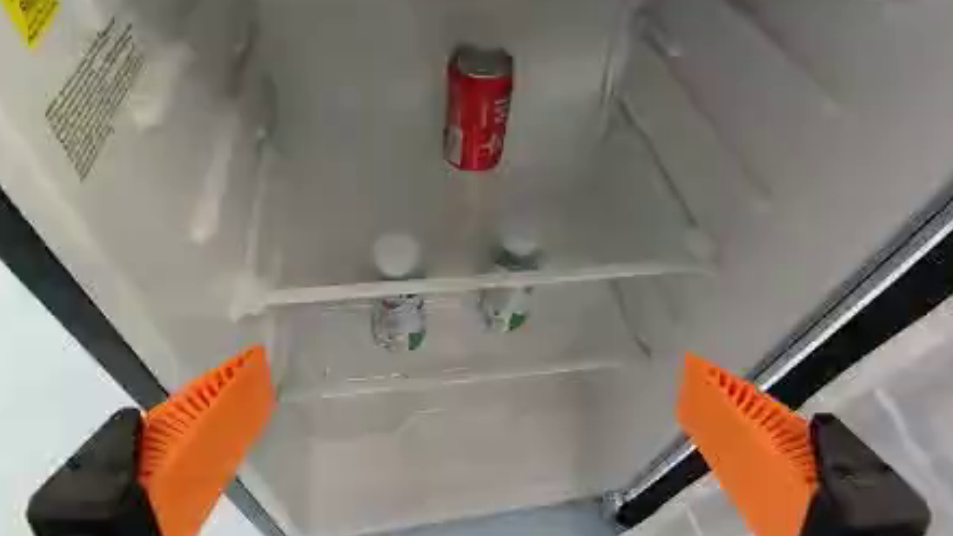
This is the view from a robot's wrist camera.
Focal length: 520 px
Kindly provide the distance between the fridge @ x=908, y=39 and the red can @ x=476, y=72. [centimetres]
28.3 centimeters
What width must the gripper clear to close on the red can? [centimetres]
5.3 centimeters
How long is the red can from one end to the other? [centimetres]
10.6 centimeters
Which would the camera see as farther away: the red can or the fridge?
the red can
